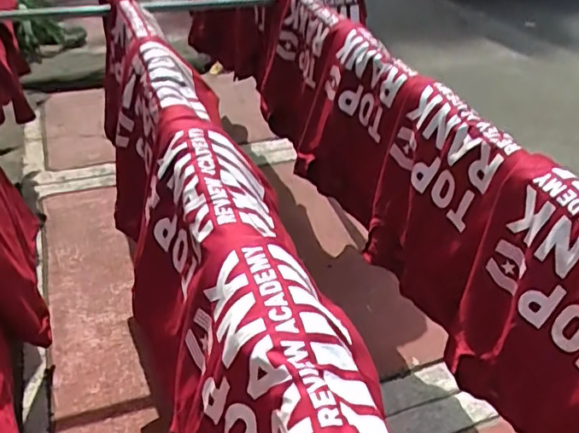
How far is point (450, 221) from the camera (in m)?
0.943
